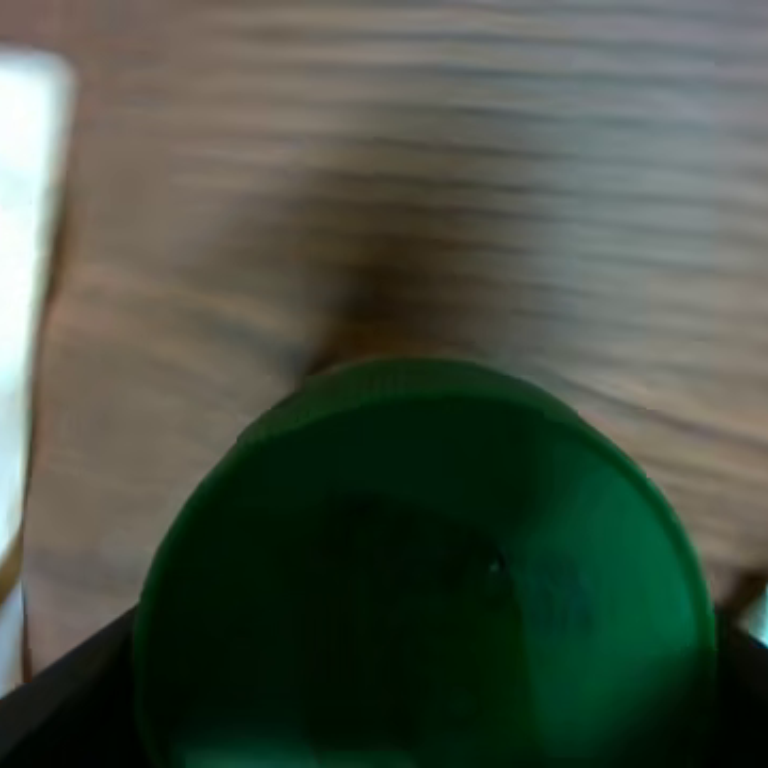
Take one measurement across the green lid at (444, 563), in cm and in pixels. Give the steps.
True span ≈ 5.5 cm
Opposite edges: (154, 563), (696, 563)
Apparent span = 696 − 154 = 542 px
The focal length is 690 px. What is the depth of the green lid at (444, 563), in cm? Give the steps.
Distance from the camera = focal length × true span / apparent span = 690 × 5.5 / 542 = 7.0 cm
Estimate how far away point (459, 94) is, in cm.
14.6
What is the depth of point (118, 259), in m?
0.156
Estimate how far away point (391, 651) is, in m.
0.069
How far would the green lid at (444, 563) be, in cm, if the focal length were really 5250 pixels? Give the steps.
Distance from the camera = focal length × true span / apparent span = 5250 × 5.5 / 542 = 53.3 cm
